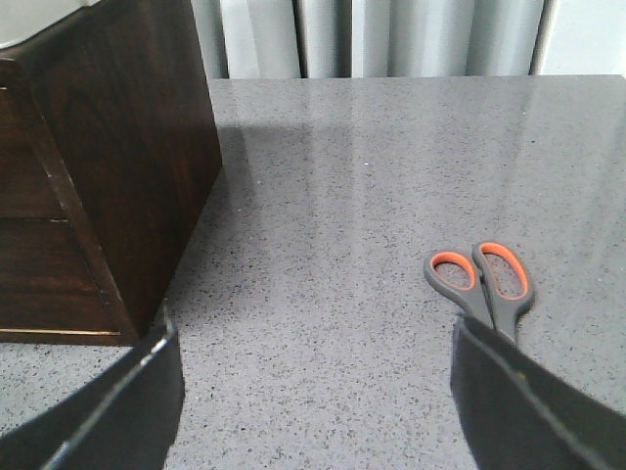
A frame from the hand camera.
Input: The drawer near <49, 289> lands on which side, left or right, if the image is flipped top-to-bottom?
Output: Left.
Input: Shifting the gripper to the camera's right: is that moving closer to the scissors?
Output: Yes.
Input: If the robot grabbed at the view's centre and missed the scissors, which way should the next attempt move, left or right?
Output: Right.
